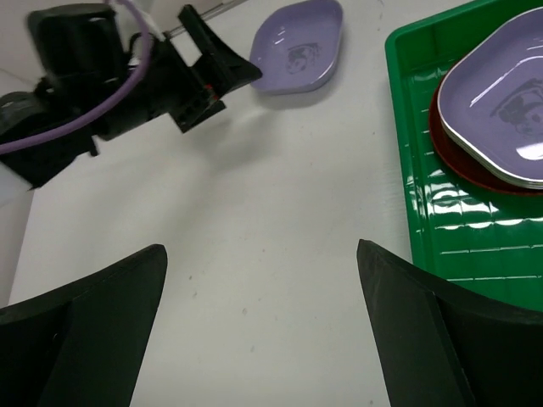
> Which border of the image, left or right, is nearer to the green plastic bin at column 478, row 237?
right
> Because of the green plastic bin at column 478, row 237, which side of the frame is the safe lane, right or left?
left
